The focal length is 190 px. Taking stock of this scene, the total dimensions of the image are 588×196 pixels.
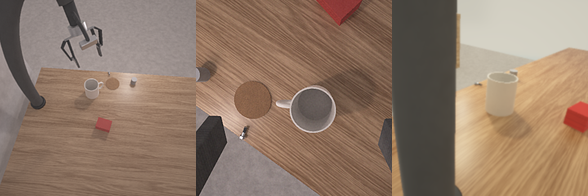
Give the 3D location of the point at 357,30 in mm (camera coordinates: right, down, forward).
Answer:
(144, -154, 421)

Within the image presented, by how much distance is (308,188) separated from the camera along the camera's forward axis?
56.97 inches

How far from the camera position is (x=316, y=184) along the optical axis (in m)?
0.472

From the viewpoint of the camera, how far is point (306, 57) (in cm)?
44.5

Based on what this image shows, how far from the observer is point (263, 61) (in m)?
0.462

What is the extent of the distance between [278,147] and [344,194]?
7.91 inches

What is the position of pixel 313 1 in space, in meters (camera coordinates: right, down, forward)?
(0.045, -0.220, 0.431)

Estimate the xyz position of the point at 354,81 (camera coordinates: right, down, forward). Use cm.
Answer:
(14.2, -3.9, 43.3)

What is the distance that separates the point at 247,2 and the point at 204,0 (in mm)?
106

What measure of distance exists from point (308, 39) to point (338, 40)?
0.070 metres

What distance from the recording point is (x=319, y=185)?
47.2cm

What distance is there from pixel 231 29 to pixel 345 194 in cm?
49.1

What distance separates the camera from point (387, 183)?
445mm

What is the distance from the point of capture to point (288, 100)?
1.418 feet

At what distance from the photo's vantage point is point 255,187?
1.512 meters

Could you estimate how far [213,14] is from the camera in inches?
18.51
